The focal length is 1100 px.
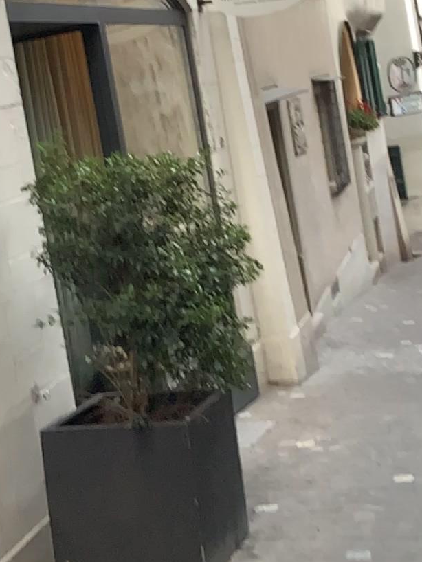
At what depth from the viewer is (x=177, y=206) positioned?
412 cm

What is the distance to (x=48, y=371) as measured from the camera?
15.5 ft

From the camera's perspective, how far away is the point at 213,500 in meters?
4.27

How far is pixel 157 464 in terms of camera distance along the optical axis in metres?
4.14

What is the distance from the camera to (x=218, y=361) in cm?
412

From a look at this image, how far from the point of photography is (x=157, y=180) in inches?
160
